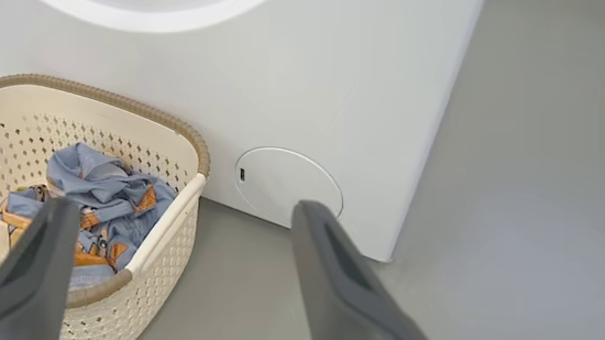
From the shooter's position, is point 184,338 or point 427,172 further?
point 427,172

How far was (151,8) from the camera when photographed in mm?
429

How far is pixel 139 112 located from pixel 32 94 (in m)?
0.128

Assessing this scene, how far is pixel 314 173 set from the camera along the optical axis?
475 millimetres

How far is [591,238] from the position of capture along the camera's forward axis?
0.605 meters

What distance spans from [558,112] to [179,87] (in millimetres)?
495

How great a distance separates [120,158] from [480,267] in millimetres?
351

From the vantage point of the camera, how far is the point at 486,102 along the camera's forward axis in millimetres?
744

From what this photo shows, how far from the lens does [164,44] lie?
0.431 metres

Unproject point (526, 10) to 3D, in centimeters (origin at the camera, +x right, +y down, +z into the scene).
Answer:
(33.7, -24.8, 91.9)

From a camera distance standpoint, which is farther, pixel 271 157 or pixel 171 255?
pixel 271 157

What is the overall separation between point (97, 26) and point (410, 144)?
0.896 ft

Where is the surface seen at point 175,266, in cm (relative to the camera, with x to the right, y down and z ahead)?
(-10.4, 8.1, 44.2)

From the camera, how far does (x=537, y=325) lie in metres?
0.529

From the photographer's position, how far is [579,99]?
0.765m

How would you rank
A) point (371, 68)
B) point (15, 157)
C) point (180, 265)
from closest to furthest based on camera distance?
point (371, 68), point (180, 265), point (15, 157)

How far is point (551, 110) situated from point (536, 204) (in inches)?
6.65

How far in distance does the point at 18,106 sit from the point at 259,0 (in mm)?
298

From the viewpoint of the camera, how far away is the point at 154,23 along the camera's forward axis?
0.428 m

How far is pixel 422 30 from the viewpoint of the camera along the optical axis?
35.4 cm

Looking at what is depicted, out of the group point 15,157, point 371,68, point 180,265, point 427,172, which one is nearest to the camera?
point 371,68

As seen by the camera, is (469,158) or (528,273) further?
(469,158)

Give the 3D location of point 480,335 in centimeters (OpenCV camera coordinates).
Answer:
(14.3, 13.8, 51.5)
